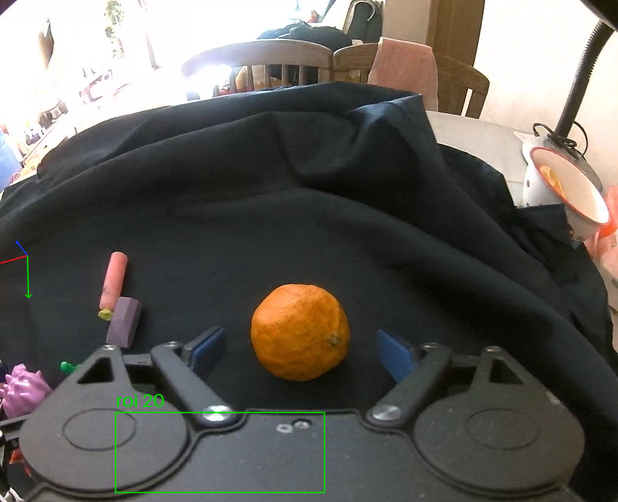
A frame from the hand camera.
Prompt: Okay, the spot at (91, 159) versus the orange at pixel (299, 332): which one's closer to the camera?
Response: That would be the orange at pixel (299, 332).

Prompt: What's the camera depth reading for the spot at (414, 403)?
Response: Close to 5.9 centimetres.

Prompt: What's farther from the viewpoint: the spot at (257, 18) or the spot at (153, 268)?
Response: The spot at (257, 18) lies farther out.

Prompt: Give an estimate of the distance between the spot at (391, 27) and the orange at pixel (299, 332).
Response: Just about 197.7 centimetres.

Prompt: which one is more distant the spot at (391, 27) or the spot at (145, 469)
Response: The spot at (391, 27) is the more distant one.

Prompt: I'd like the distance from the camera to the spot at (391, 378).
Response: Somewhere near 16.1 centimetres.

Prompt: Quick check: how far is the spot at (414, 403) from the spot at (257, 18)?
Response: roughly 437.8 centimetres

